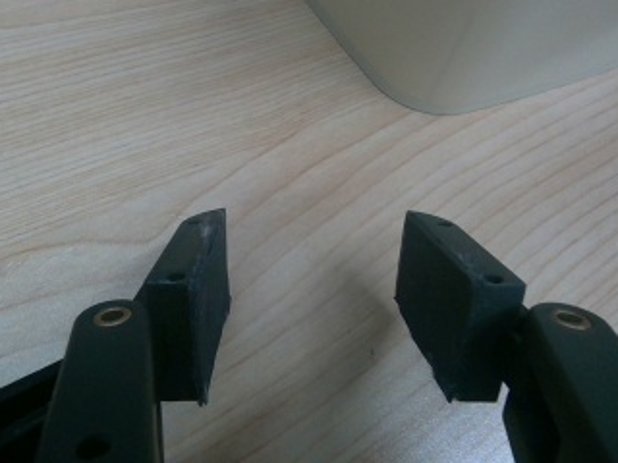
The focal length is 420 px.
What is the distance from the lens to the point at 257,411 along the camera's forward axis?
9.7 cm

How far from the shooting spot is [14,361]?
3.66 inches

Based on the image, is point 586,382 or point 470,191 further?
point 470,191

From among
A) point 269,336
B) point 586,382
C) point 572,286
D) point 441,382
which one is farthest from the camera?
point 572,286

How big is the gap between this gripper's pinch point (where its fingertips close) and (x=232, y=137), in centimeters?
5.0

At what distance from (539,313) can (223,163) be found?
0.307ft

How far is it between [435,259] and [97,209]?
9.1cm

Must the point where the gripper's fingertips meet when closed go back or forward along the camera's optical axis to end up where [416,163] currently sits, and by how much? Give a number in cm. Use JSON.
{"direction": "forward", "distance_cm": 2.7}

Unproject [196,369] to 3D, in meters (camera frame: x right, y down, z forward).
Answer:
(-0.020, 0.024, 0.072)

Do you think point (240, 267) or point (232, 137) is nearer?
point (240, 267)

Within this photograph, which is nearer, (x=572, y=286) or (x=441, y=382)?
(x=441, y=382)

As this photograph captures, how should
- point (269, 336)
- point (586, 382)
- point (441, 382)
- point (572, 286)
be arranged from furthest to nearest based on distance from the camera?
point (572, 286) > point (269, 336) > point (441, 382) > point (586, 382)

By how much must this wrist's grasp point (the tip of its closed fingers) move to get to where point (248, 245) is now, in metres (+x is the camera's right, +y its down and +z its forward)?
(-0.018, -0.004, 0.003)

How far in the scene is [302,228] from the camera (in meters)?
0.12

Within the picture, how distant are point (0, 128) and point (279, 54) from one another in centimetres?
9.7

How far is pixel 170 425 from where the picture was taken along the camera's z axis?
0.303 feet

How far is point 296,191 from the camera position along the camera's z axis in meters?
0.13

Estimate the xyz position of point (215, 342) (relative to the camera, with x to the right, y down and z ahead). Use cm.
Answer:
(-1.9, 2.2, 8.2)

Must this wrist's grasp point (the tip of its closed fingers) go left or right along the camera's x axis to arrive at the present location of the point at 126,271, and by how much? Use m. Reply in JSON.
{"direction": "left", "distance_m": 0.049}

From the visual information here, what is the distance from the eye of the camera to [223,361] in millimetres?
101

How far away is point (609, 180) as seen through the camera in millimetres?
151

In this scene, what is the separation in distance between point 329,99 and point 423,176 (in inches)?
1.69

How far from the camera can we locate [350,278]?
11.7 centimetres

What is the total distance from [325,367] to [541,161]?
106mm

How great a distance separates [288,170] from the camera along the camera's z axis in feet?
0.43

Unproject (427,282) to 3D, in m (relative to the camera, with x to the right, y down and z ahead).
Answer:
(0.024, 0.010, 0.086)
